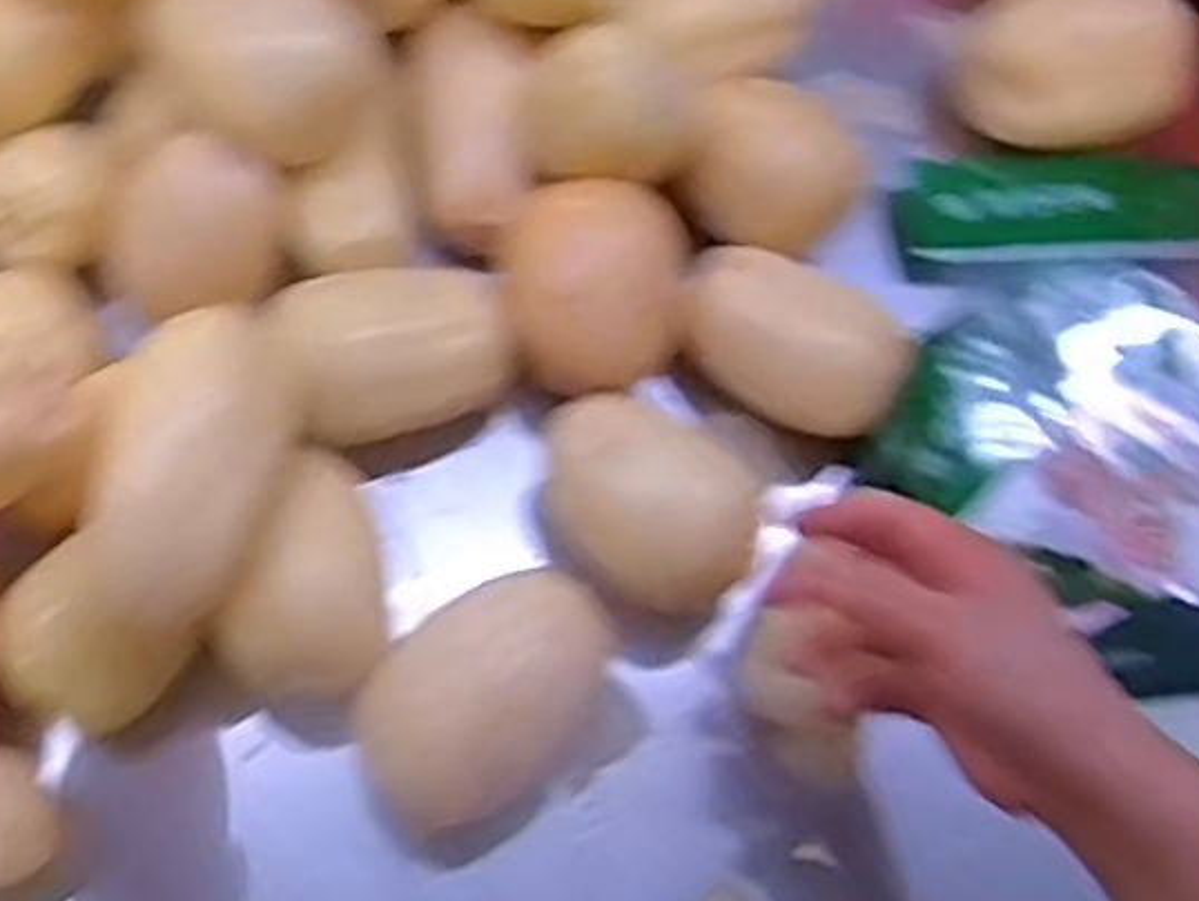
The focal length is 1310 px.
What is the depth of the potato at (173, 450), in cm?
54.8
